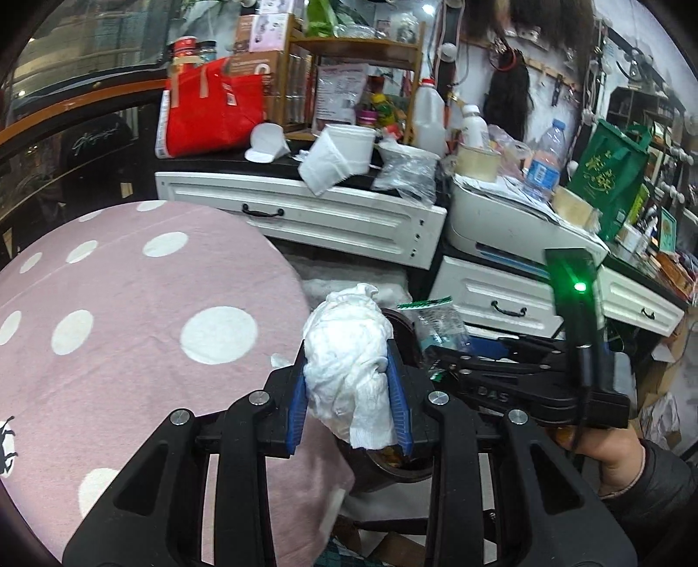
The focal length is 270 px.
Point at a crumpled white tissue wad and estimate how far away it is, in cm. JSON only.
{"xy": [349, 349], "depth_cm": 10.2}
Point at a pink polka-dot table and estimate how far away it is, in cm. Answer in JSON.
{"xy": [131, 340], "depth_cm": 18.4}
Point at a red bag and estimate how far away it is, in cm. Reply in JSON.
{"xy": [213, 109], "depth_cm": 49.4}
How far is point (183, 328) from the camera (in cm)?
21.0
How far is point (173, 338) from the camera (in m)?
0.20
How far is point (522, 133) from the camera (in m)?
0.60
